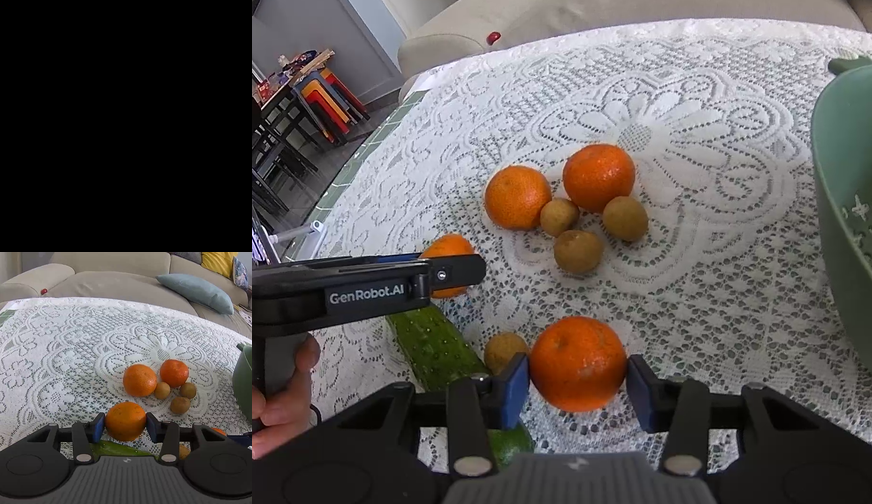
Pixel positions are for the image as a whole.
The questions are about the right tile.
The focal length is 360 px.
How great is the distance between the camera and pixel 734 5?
0.39m

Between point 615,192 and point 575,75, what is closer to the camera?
point 615,192

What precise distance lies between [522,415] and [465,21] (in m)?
0.89

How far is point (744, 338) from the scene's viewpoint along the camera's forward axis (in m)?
0.15

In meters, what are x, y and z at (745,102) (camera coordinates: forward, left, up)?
(0.253, -0.151, 0.128)

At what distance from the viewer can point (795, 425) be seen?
0.208ft

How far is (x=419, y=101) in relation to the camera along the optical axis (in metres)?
0.57

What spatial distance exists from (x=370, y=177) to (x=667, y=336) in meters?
0.46

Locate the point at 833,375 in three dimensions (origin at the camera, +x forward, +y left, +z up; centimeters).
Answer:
(12.4, -12.6, -5.5)

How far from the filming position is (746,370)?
0.15 metres

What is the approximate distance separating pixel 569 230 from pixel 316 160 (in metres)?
3.25

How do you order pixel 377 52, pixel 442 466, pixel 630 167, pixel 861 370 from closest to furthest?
pixel 861 370 < pixel 442 466 < pixel 630 167 < pixel 377 52

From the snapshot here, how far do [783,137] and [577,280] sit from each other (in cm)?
18.2

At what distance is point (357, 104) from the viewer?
221.6 centimetres

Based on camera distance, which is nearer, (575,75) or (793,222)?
(793,222)

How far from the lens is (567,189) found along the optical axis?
0.23m

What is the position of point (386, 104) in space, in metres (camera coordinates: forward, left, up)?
(2.255, 1.290, 1.097)

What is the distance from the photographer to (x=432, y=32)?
73.1cm

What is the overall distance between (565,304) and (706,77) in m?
0.25

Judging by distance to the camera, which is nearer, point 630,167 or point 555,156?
point 630,167

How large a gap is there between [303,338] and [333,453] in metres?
0.13

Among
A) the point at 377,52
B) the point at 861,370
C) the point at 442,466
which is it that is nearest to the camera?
the point at 861,370

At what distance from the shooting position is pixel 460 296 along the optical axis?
24.5cm
